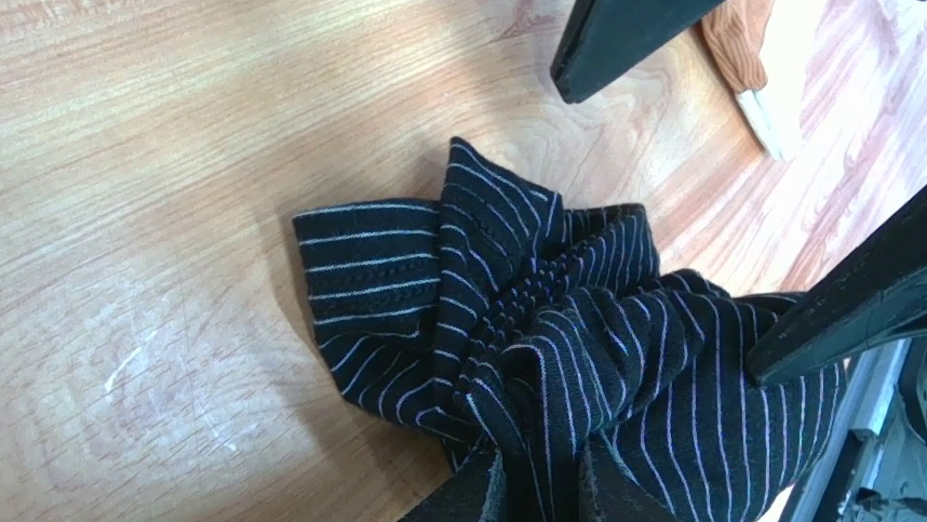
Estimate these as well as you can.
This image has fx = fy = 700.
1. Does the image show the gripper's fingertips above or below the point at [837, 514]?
Above
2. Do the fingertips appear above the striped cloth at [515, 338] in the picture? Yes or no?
No
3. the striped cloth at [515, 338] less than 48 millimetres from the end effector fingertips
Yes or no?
Yes
